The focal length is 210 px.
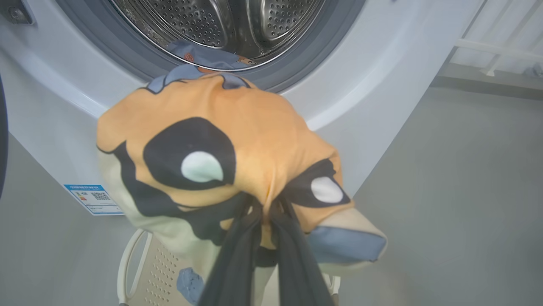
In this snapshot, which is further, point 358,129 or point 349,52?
point 358,129

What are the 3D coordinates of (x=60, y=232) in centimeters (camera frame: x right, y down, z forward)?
(-45.1, 14.2, 42.3)

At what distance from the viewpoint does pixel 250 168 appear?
84 mm

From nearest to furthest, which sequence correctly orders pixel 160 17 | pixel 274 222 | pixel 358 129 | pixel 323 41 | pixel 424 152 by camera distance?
1. pixel 274 222
2. pixel 323 41
3. pixel 358 129
4. pixel 160 17
5. pixel 424 152

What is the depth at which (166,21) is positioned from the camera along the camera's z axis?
0.484 meters

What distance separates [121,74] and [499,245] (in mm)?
892

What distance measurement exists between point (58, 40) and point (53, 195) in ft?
1.446

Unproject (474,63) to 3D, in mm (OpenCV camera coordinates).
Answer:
(1349, -681, 1317)

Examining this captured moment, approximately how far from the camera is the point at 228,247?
2.61 inches

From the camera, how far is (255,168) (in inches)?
3.30

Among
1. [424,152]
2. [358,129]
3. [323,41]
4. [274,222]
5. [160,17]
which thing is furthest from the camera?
[424,152]

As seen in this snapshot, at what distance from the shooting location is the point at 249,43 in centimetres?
56.2

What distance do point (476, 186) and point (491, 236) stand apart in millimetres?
191

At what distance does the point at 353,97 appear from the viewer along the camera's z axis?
29.6 cm

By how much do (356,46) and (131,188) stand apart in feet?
0.933

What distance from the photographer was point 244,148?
0.281 ft

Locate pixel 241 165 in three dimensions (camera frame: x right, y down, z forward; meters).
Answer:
(-0.012, 0.000, 0.084)

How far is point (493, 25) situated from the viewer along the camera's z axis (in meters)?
1.055

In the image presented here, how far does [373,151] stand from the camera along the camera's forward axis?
380mm

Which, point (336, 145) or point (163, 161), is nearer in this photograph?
point (163, 161)

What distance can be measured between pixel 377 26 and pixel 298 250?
285 mm

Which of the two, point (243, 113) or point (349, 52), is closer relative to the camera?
point (243, 113)

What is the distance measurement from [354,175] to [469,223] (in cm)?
42.4
